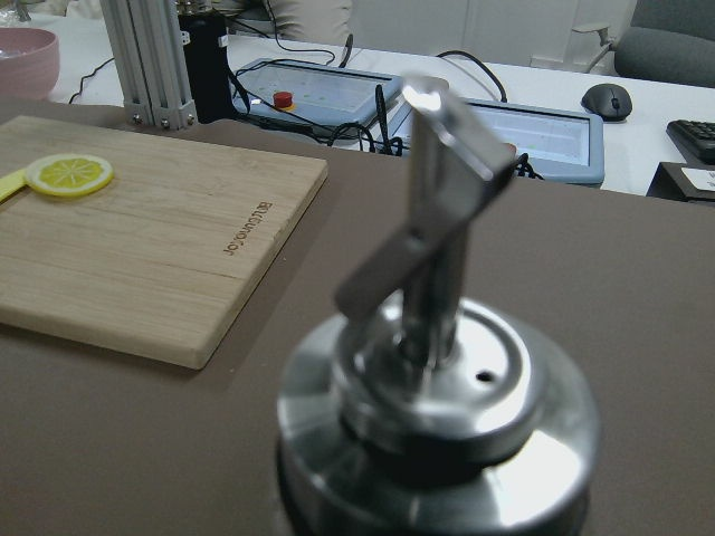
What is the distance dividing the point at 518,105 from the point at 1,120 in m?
0.689

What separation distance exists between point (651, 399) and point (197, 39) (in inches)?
22.22

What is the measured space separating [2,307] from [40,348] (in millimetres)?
37

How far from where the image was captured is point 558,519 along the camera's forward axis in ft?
0.529

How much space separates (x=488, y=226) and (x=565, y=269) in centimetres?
7.1

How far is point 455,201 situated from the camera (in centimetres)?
13.8

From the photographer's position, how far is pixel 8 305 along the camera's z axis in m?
0.310

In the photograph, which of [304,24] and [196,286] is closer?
[196,286]

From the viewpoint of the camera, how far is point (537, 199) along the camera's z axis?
17.76 inches

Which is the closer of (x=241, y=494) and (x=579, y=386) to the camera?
(x=579, y=386)

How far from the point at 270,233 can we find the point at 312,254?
0.110 feet

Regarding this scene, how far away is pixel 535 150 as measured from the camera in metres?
0.691

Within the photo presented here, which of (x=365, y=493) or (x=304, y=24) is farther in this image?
(x=304, y=24)

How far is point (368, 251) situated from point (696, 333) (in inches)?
8.75

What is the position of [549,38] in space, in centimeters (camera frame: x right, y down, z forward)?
(77.3, -92.7, 209.6)

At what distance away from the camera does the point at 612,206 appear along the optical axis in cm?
44.6

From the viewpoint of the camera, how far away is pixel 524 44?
2.135 meters

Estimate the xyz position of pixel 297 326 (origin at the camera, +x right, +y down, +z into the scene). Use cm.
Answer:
(-3.8, 3.8, 32.4)

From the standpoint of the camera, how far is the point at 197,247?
358 mm

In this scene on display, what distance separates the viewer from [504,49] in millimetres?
2170

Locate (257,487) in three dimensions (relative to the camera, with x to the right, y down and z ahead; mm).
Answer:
(-47, 103, 241)

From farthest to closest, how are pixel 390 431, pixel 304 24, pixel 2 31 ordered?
1. pixel 304 24
2. pixel 2 31
3. pixel 390 431

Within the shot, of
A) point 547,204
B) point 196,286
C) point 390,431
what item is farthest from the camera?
point 547,204
